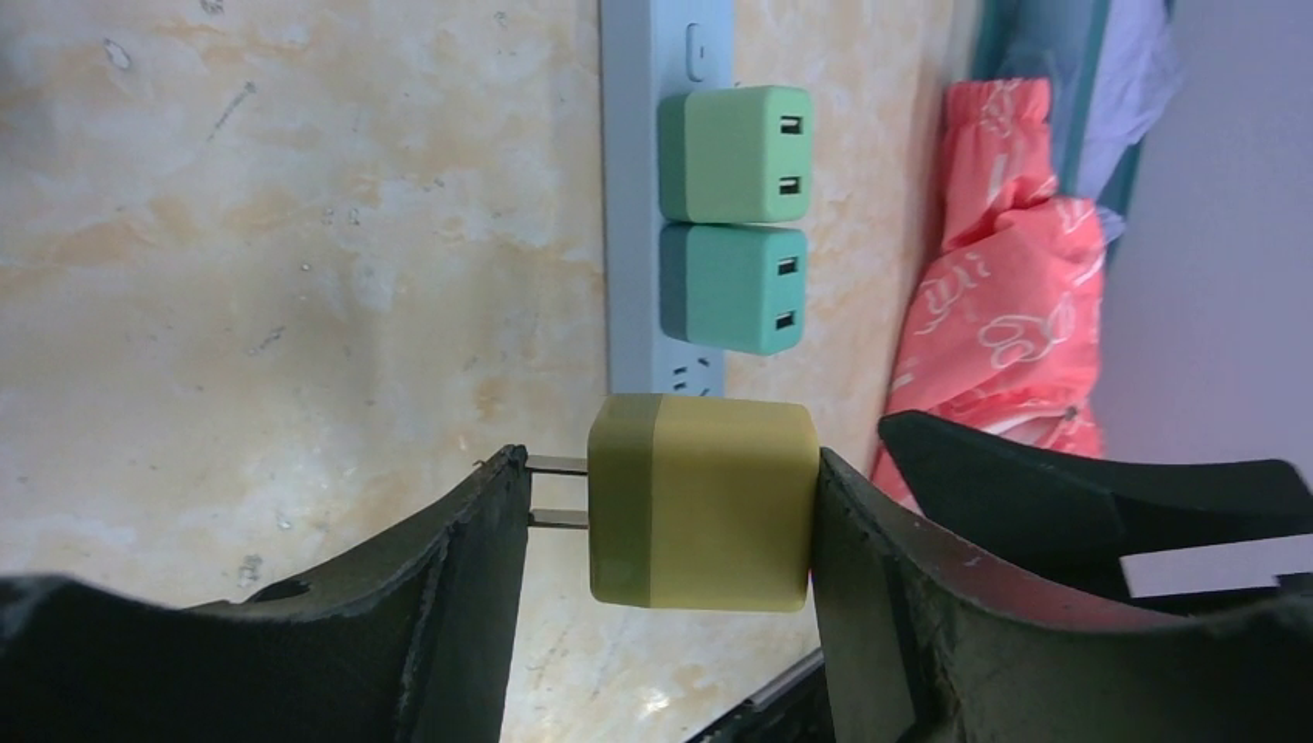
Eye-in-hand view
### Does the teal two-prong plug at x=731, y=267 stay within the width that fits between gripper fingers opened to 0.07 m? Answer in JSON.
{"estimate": true}

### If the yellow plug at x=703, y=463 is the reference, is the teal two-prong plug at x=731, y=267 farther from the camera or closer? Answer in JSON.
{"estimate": "farther"}

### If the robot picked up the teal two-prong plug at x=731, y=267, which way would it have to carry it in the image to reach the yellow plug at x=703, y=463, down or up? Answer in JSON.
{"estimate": "down"}

